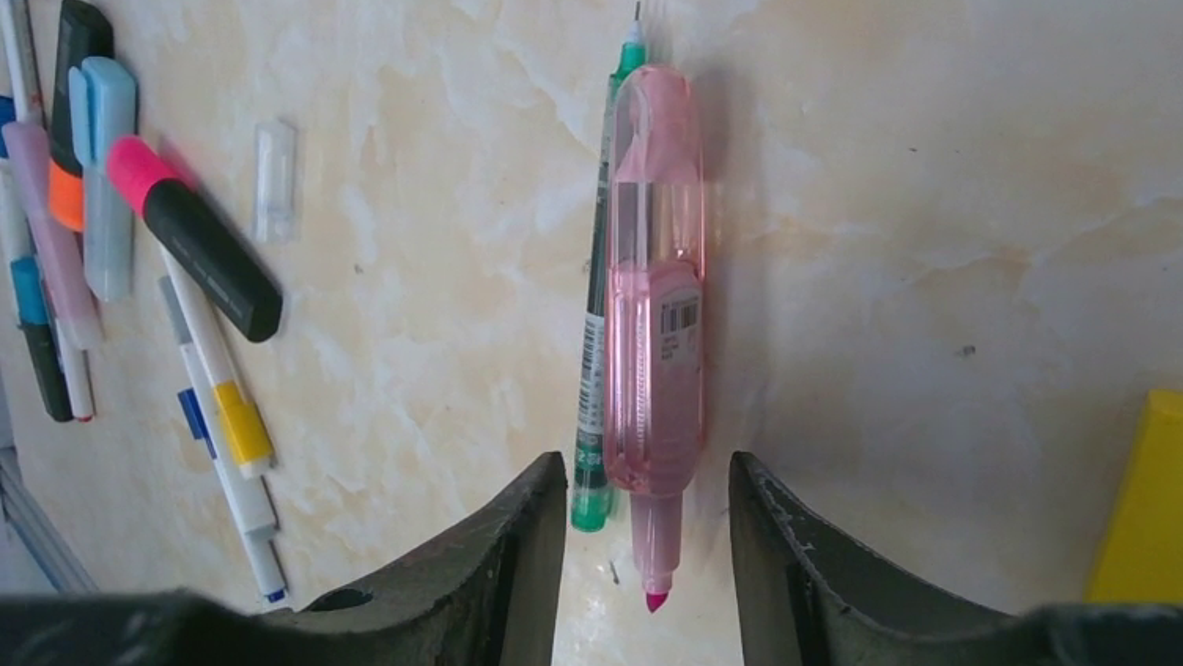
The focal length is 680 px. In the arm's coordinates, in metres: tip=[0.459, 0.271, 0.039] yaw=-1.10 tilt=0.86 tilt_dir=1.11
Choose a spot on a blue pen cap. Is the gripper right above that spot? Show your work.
Blue pen cap: pixel (25, 276)
Going straight down, the gripper lands at: (649, 462)
Gap right in the picture: about -0.447 m
Gap up in the picture: about 0.018 m
Picture right, in the arm's axes = (cos(yaw), sin(yaw)) = (cos(-1.10), sin(-1.10)) = (0.454, -0.891)
Picture up, in the arm's axes = (-sin(yaw), cos(yaw)) = (0.891, 0.454)
Move = gap right * picture right + gap up * picture up = -0.447 * (0.454, -0.891) + 0.018 * (0.891, 0.454) = (-0.187, 0.406) m
New position = tip + move = (0.459, 0.271) + (-0.187, 0.406) = (0.272, 0.677) m
Length of the move = sqrt((-0.187)^2 + 0.406^2) = 0.447 m
Lined up (within 0.02 m)? 0.447 >= 0.02, so no
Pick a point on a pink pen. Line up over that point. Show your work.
Pink pen: pixel (655, 238)
Going straight down, the gripper lands at: (649, 462)
Gap right in the picture: about 0.005 m
Gap up in the picture: about 0.048 m
Picture right, in the arm's axes = (cos(yaw), sin(yaw)) = (cos(-1.10), sin(-1.10)) = (0.454, -0.891)
Picture up, in the arm's axes = (-sin(yaw), cos(yaw)) = (0.891, 0.454)
Move = gap right * picture right + gap up * picture up = 0.005 * (0.454, -0.891) + 0.048 * (0.891, 0.454) = (0.045, 0.017) m
New position = tip + move = (0.459, 0.271) + (0.045, 0.017) = (0.504, 0.288) m
Length of the move = sqrt(0.045^2 + 0.017^2) = 0.048 m
Lined up to begin with (within 0.02 m)? 0.048 >= 0.02, so no
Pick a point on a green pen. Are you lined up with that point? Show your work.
Green pen: pixel (585, 504)
Going straight down, the gripper lands at: (649, 462)
Gap right in the picture: about -0.026 m
Gap up in the picture: about -0.020 m
Picture right, in the arm's axes = (cos(yaw), sin(yaw)) = (cos(-1.10), sin(-1.10)) = (0.454, -0.891)
Picture up, in the arm's axes = (-sin(yaw), cos(yaw)) = (0.891, 0.454)
Move = gap right * picture right + gap up * picture up = -0.026 * (0.454, -0.891) + (-0.020) * (0.891, 0.454) = (-0.030, 0.014) m
New position = tip + move = (0.459, 0.271) + (-0.030, 0.014) = (0.429, 0.285) m
Length of the move = sqrt((-0.030)^2 + 0.014^2) = 0.033 m
Lined up (within 0.02 m)? 0.033 >= 0.02, so no
